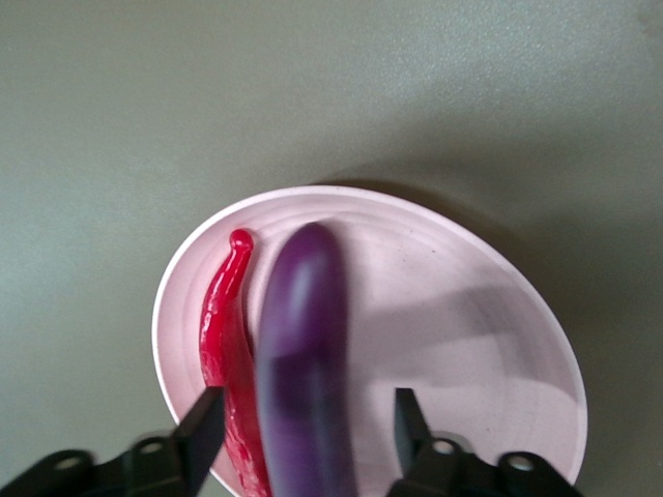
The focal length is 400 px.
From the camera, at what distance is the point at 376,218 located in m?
0.160

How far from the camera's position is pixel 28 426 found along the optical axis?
321mm

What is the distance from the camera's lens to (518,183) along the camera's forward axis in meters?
0.149

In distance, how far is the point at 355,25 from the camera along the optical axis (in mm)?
148

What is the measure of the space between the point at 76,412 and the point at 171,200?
202 mm

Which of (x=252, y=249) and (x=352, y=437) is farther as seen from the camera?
(x=352, y=437)

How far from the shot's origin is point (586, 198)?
144mm

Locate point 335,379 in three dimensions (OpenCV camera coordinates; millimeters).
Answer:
(0, 55, 174)

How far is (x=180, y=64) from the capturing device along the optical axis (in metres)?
0.176

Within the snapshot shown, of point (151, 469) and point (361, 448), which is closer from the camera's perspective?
point (151, 469)

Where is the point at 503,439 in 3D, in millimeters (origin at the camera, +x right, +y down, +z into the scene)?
(75, 83, 177)

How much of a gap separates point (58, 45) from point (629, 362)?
0.290m

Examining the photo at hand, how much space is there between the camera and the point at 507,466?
0.101 metres

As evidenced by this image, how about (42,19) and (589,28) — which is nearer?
(589,28)

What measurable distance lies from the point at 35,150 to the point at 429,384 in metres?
0.242

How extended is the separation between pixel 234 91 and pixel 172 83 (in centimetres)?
3.2

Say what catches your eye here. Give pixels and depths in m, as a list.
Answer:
- chili pepper (226, 331): 0.191 m
- eggplant (304, 353): 0.160 m
- pink plate (486, 331): 0.165 m

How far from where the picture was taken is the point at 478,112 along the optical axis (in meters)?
0.145
